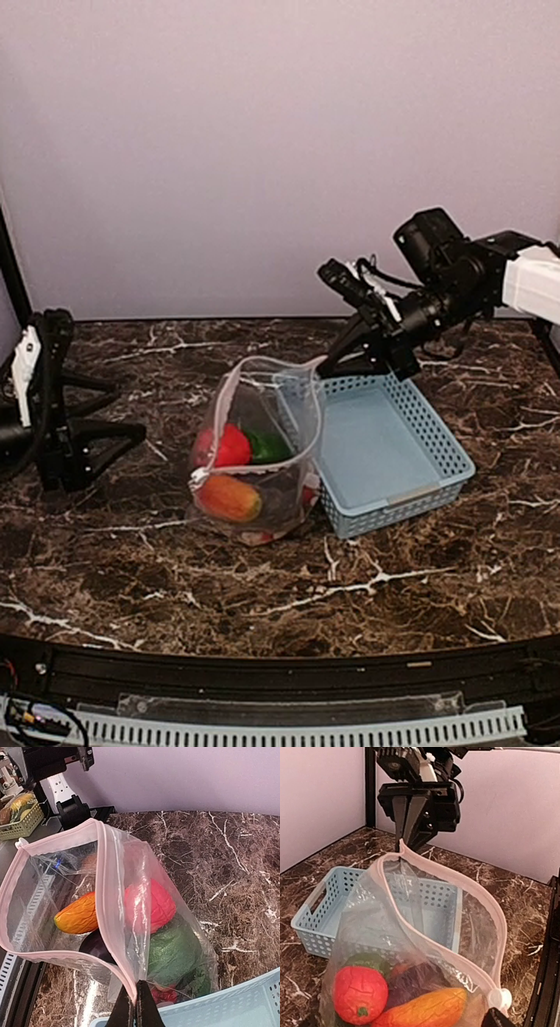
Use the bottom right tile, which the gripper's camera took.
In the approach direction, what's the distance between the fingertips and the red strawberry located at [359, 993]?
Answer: About 10.7 cm along the axis.
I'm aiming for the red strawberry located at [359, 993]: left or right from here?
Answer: Left, judging by the image.
